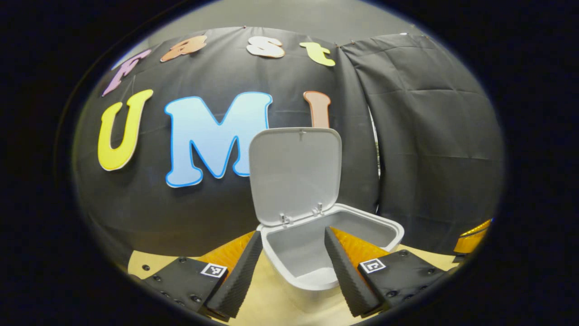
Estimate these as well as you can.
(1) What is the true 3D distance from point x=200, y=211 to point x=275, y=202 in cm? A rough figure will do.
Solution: Approximately 33cm.
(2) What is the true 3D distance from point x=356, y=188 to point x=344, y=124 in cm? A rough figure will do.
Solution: Approximately 43cm.
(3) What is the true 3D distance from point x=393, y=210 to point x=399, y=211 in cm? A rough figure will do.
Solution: Approximately 4cm.
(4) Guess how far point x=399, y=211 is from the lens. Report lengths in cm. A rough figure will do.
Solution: Approximately 61cm.
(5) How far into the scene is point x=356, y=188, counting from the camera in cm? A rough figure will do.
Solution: Approximately 76cm.
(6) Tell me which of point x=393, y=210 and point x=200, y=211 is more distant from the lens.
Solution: Point x=393, y=210.
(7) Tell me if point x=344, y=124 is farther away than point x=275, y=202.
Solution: Yes.
